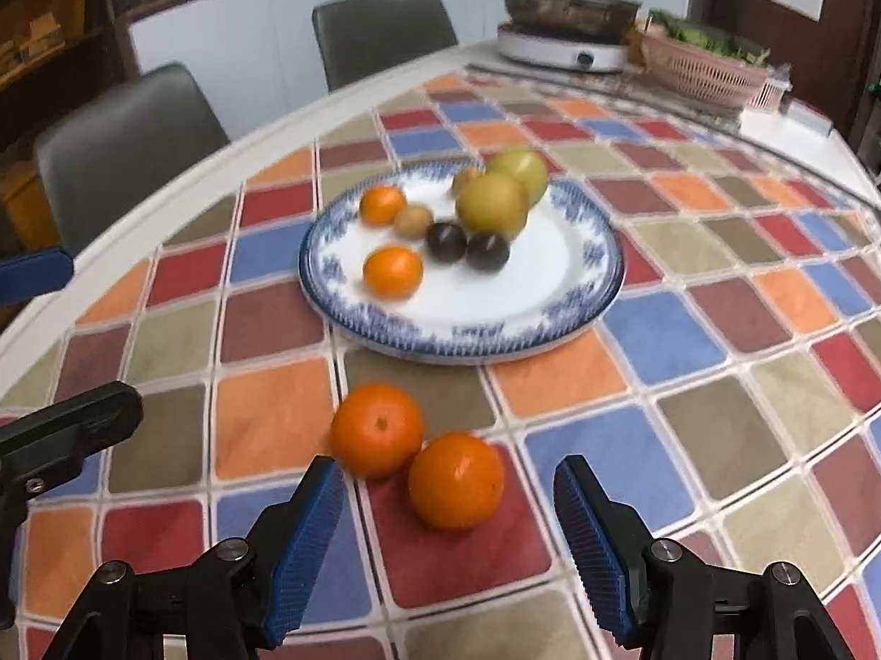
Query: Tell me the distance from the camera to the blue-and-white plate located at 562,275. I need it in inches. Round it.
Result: 11 in.
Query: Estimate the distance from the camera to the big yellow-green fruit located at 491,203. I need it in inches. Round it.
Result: 11 in.
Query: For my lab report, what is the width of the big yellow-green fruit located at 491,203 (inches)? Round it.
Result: 2 in.
